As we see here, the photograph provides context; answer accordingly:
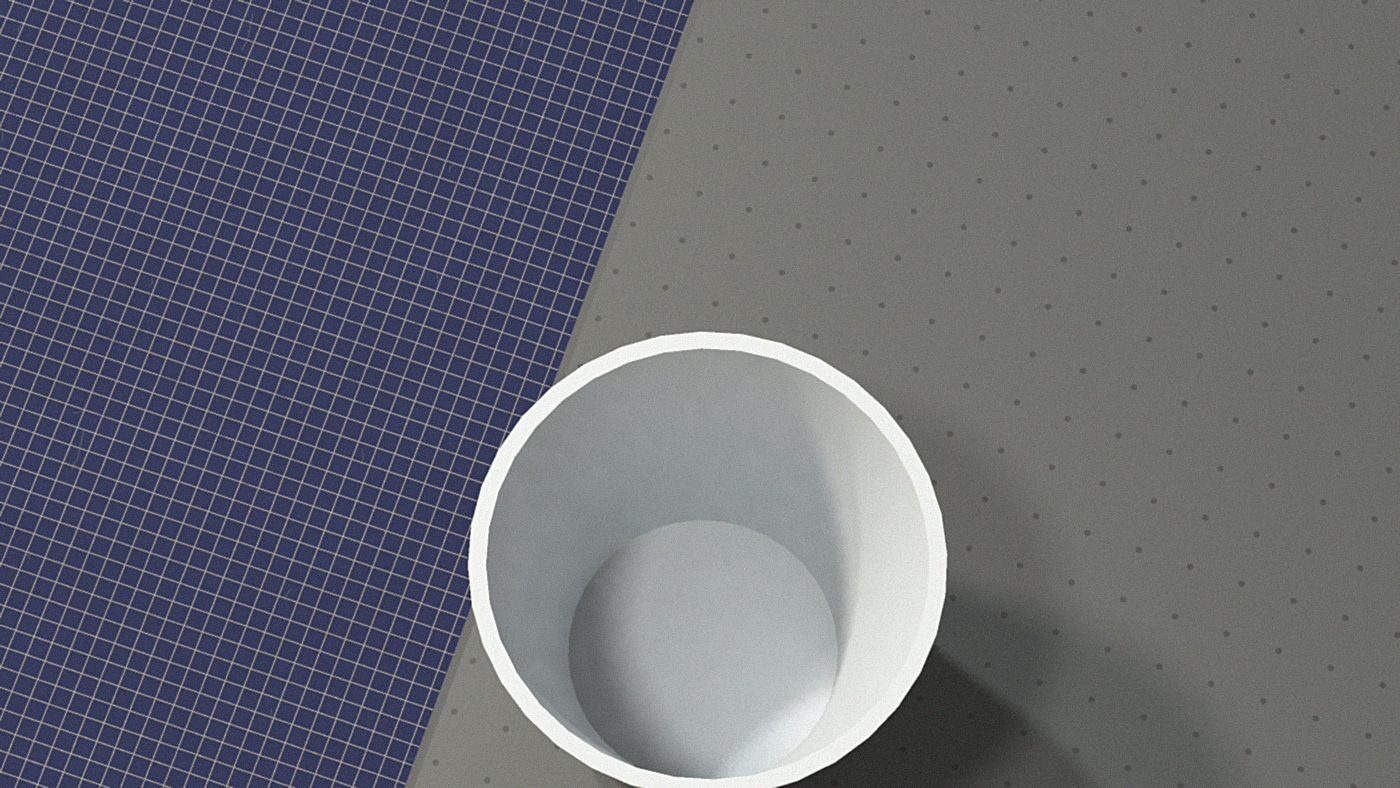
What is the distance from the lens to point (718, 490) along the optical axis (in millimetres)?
677

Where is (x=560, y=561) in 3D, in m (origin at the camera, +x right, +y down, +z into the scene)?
(-0.026, 0.031, 0.664)

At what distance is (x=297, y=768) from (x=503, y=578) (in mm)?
878

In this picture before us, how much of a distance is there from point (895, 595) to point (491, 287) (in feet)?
3.024

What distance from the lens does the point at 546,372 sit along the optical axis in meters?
1.535

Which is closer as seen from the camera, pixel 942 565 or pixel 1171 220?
pixel 942 565

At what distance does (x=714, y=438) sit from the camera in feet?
2.153

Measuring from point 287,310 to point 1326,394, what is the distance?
0.894 m

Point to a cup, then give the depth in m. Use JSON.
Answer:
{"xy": [707, 563], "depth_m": 0.687}

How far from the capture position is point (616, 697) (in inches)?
26.74

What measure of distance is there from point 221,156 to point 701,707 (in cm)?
92.3

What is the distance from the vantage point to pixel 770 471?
26.11 inches

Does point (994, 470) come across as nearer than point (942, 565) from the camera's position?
No

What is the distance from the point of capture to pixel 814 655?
682 millimetres

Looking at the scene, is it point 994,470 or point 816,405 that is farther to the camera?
point 994,470

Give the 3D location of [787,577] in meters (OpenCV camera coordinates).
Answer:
(0.017, 0.035, 0.686)

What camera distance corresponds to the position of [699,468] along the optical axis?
2.192 feet

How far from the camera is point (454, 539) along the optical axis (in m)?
1.513
